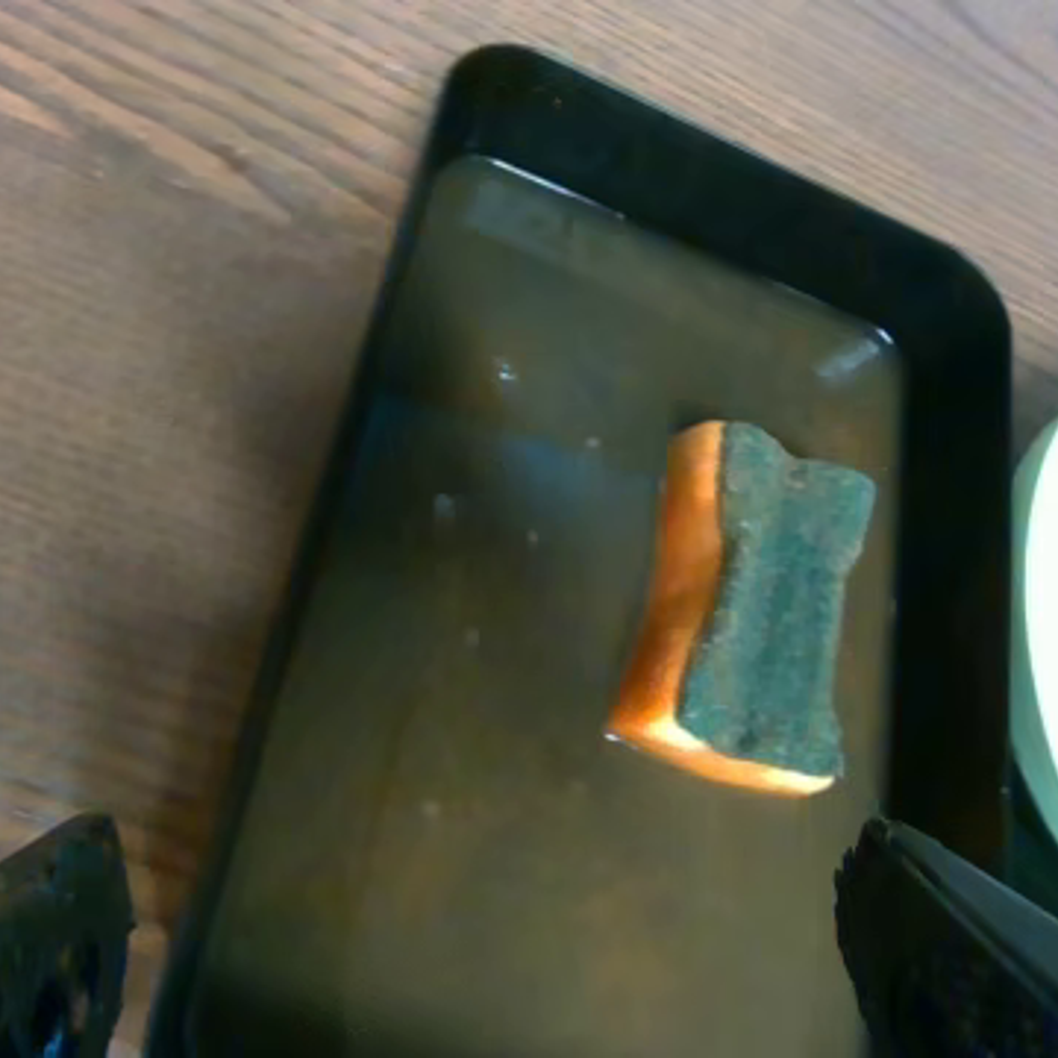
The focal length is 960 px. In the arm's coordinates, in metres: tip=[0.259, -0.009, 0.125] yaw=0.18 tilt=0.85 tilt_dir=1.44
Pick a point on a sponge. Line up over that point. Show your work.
Sponge: at (724, 703)
Where the gripper would land: (280, 867)
Offset right in the picture ≈ 0.100 m
Offset up in the picture ≈ 0.039 m
Picture right, in the arm's axes = (cos(yaw), sin(yaw)) = (cos(0.18), sin(0.18)) = (0.984, 0.179)
Picture up, in the arm's axes = (-sin(yaw), cos(yaw)) = (-0.179, 0.984)
Move = offset right · picture right + offset up · picture up = 0.100 · (0.984, 0.179) + 0.039 · (-0.179, 0.984) = (0.091, 0.056) m
Target = tip + move = (0.259, -0.009) + (0.091, 0.056) = (0.350, 0.047) m
Distance to move = √(0.091² + 0.056²) = 0.107 m
Already lined up (within 0.02 m)? 0.107 ≥ 0.02, so no
